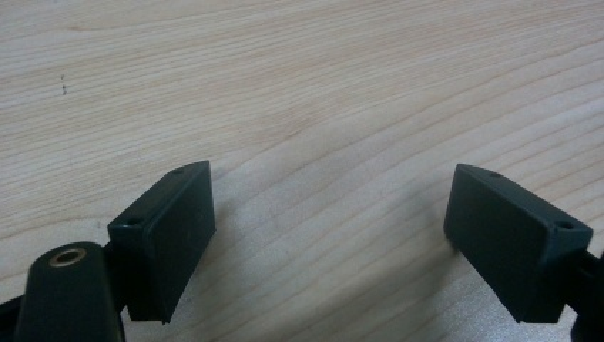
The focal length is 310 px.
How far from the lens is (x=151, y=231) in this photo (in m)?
0.060

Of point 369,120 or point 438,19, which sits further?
point 438,19

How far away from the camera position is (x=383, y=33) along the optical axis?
0.146 metres

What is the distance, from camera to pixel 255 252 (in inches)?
3.95

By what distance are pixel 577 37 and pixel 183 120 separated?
18.4 centimetres

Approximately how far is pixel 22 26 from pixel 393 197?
0.190 metres

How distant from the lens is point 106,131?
122 mm

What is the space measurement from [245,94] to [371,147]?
0.184ft

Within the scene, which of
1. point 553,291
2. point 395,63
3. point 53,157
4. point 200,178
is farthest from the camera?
point 395,63

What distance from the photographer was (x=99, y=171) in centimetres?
11.4

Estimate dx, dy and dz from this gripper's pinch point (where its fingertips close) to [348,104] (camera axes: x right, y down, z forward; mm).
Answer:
(9, -35, 14)

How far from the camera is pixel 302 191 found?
0.110 m

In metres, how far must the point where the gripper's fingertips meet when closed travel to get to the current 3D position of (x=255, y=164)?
0.029

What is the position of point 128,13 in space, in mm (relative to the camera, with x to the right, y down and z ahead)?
(-87, -79, 153)

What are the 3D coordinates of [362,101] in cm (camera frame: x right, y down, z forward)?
(2.5, -2.9, 12.8)

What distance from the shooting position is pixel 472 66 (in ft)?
0.449

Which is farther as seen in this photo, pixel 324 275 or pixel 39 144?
pixel 39 144

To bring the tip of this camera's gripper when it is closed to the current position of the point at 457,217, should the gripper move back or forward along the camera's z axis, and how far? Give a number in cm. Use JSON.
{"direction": "back", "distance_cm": 2.8}

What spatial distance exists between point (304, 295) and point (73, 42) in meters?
0.155

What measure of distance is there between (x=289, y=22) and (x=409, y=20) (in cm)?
5.9

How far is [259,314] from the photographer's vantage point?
0.302 ft

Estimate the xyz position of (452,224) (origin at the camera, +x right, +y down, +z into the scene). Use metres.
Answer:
(0.047, 0.017, 0.096)

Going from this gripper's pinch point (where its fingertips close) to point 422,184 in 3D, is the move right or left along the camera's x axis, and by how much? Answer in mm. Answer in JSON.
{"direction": "right", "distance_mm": 34}

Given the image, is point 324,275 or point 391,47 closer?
point 324,275

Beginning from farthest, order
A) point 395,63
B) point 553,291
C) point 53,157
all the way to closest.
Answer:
point 395,63 > point 53,157 > point 553,291

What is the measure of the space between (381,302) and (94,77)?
0.480 feet

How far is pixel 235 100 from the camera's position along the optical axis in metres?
0.128
